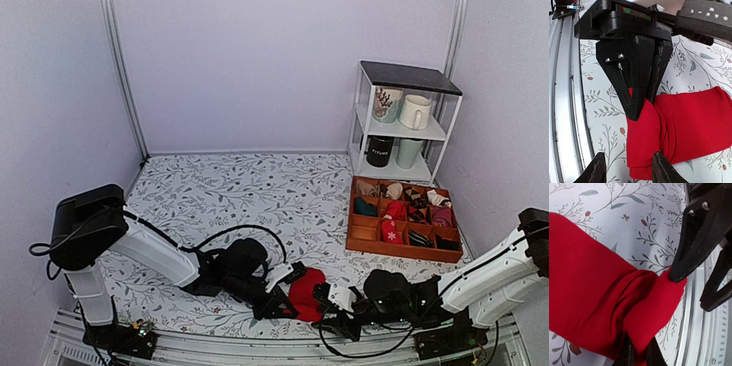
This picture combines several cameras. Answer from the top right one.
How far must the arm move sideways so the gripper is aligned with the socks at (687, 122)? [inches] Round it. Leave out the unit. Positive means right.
3
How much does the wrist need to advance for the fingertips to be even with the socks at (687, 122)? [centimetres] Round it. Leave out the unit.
5
